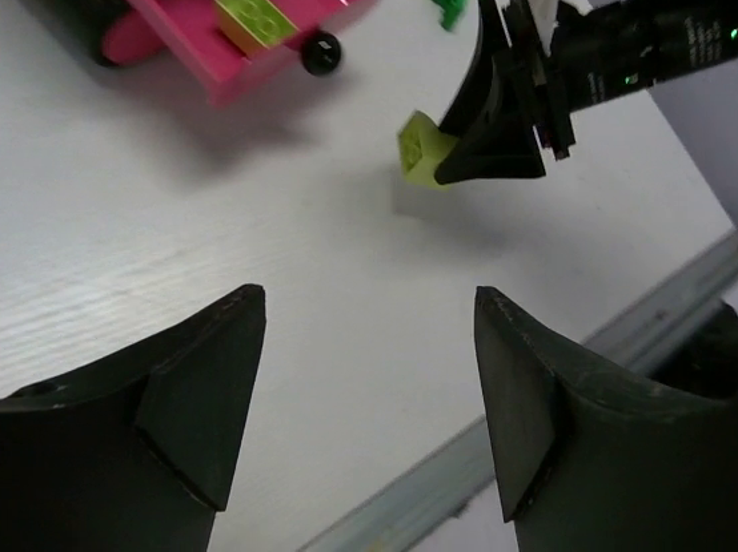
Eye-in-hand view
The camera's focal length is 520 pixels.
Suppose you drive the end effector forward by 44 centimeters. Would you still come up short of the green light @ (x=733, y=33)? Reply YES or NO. NO
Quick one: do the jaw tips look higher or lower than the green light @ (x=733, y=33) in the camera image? lower
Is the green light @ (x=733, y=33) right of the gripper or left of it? right
